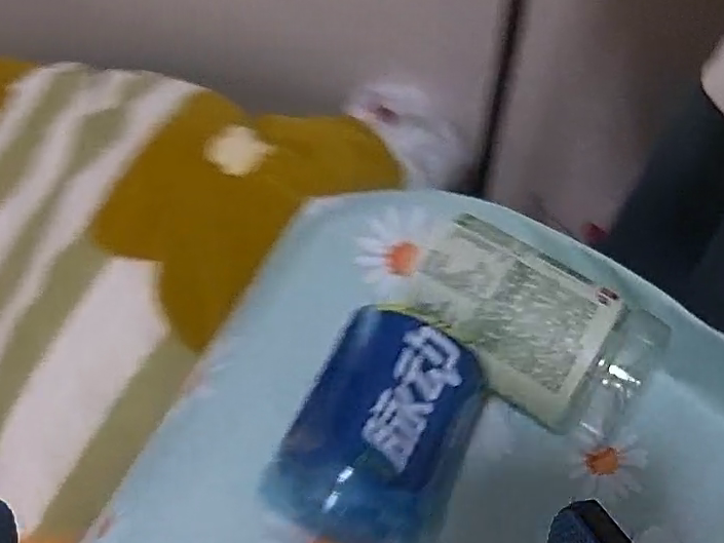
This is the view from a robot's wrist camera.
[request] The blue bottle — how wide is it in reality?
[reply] Approximately 2.5 inches.
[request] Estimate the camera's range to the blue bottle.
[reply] Around 8.2 inches.
